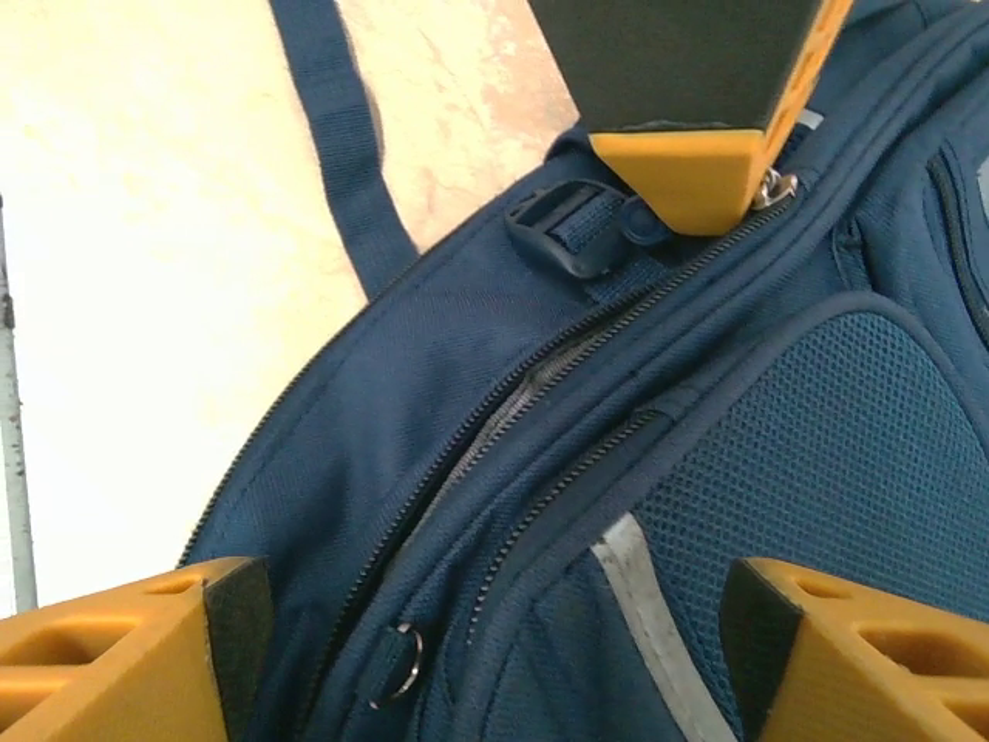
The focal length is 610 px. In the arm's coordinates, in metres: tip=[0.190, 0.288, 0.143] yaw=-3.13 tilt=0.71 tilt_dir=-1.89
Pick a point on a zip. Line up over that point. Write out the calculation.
Zip: pixel (643, 418)
Where the gripper would land: (470, 578)
Error right in the picture ≈ 0.033 m
Error up in the picture ≈ 0.032 m
Picture right, in the arm's axes = (cos(yaw), sin(yaw)) = (cos(-3.13), sin(-3.13)) = (-1.000, -0.012)
Picture up, in the arm's axes = (-sin(yaw), cos(yaw)) = (0.012, -1.000)
Move = error right × picture right + error up × picture up = 0.033 × (-1.000, -0.012) + 0.032 × (0.012, -1.000) = (-0.033, -0.032) m
Goal = tip + move = (0.190, 0.288) + (-0.033, -0.032) = (0.157, 0.256) m
Length of the move = √((-0.033)² + (-0.032)²) = 0.046 m
Lined up already (within 0.02 m)? 0.046 ≥ 0.02, so no
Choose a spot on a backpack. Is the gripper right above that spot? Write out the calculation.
Backpack: pixel (499, 498)
Where the gripper would land: (470, 578)
Error right in the picture ≈ 0.006 m
Error up in the picture ≈ 0.016 m
Picture right, in the arm's axes = (cos(yaw), sin(yaw)) = (cos(-3.13), sin(-3.13)) = (-1.000, -0.012)
Picture up, in the arm's axes = (-sin(yaw), cos(yaw)) = (0.012, -1.000)
Move = error right × picture right + error up × picture up = 0.006 × (-1.000, -0.012) + 0.016 × (0.012, -1.000) = (-0.006, -0.016) m
Goal = tip + move = (0.190, 0.288) + (-0.006, -0.016) = (0.184, 0.272) m
Length of the move = √((-0.006)² + (-0.016)²) = 0.017 m
Lined up (within 0.02 m)? 0.017 < 0.02, so yes
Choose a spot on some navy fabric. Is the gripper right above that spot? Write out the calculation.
Navy fabric: pixel (379, 246)
Where the gripper would land: (470, 578)
Error right in the picture ≈ -0.014 m
Error up in the picture ≈ 0.108 m
Picture right, in the arm's axes = (cos(yaw), sin(yaw)) = (cos(-3.13), sin(-3.13)) = (-1.000, -0.012)
Picture up, in the arm's axes = (-sin(yaw), cos(yaw)) = (0.012, -1.000)
Move = error right × picture right + error up × picture up = -0.014 × (-1.000, -0.012) + 0.108 × (0.012, -1.000) = (0.015, -0.108) m
Goal = tip + move = (0.190, 0.288) + (0.015, -0.108) = (0.205, 0.180) m
Length of the move = √(0.015² + (-0.108)²) = 0.109 m
Lined up (within 0.02 m)? 0.109 ≥ 0.02, so no
